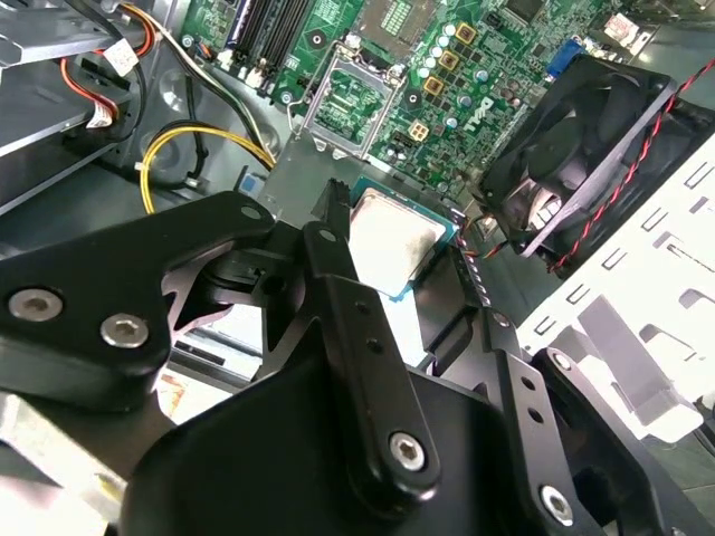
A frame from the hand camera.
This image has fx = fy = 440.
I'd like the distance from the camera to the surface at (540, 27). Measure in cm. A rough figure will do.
28 centimetres.
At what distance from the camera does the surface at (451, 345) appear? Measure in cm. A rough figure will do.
13 centimetres.
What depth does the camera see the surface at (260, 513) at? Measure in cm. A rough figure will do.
5 centimetres.
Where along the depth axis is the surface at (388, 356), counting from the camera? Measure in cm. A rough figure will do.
8 centimetres.
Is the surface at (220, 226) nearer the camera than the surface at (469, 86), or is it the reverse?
The surface at (220, 226).
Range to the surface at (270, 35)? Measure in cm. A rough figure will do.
28 centimetres.
